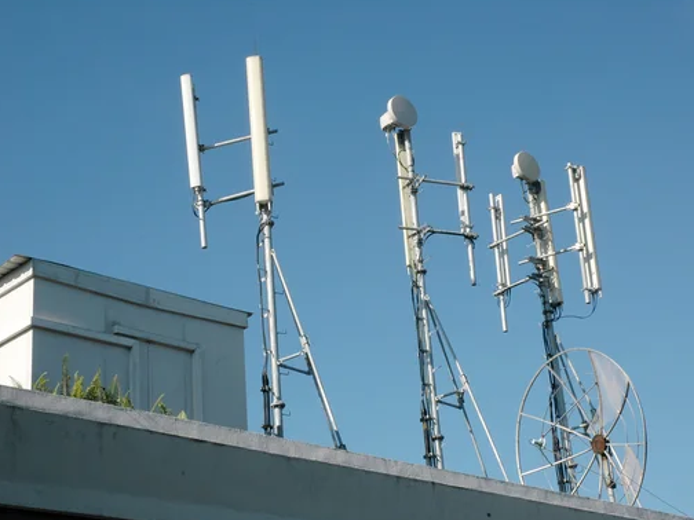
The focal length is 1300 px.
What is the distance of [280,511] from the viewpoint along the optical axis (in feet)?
28.3

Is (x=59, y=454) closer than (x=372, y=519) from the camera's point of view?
Yes

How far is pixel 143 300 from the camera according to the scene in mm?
18965

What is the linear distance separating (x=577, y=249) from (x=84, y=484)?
1443 cm

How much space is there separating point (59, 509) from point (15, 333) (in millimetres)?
10353

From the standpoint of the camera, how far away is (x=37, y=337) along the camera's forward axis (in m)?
17.4

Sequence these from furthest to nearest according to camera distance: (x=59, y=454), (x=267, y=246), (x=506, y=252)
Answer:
1. (x=506, y=252)
2. (x=267, y=246)
3. (x=59, y=454)

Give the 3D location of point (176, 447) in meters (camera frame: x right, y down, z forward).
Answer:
(-1.07, 1.18, 8.17)

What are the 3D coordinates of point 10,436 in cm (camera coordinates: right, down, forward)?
(-194, 102, 747)

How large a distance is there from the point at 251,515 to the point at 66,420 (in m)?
1.47

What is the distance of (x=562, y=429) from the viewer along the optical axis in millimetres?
15961

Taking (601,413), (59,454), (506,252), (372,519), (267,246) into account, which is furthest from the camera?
(506,252)

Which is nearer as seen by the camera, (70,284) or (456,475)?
(456,475)

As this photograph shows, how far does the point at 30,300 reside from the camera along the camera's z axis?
689 inches

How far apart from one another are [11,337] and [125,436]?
10133 mm

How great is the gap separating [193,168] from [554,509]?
940 cm

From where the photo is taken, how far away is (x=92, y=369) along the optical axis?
58.6 feet

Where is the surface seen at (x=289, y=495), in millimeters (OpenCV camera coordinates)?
(-384, 1586, 8702)

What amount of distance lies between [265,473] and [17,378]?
31.0 feet

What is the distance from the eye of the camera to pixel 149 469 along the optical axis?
7988 mm

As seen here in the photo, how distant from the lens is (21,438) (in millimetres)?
7507

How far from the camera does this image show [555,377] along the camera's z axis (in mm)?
16642

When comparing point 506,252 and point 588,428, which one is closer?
point 588,428
